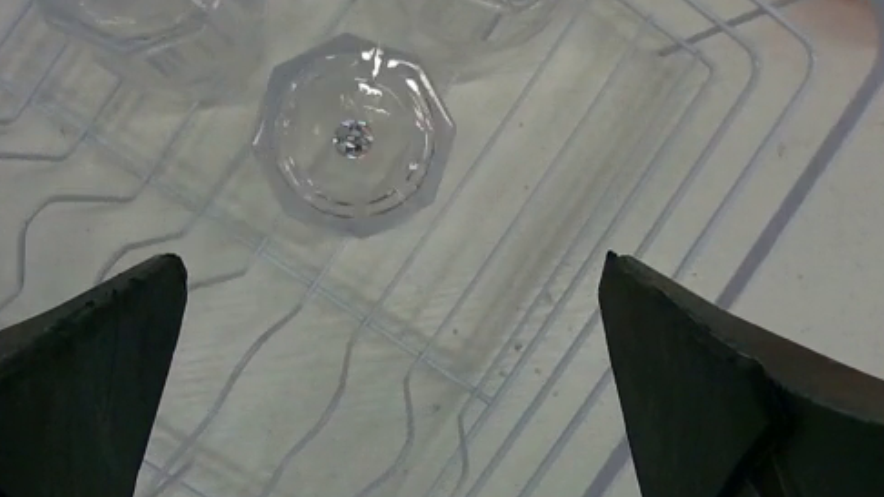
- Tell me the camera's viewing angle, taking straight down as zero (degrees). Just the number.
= 12
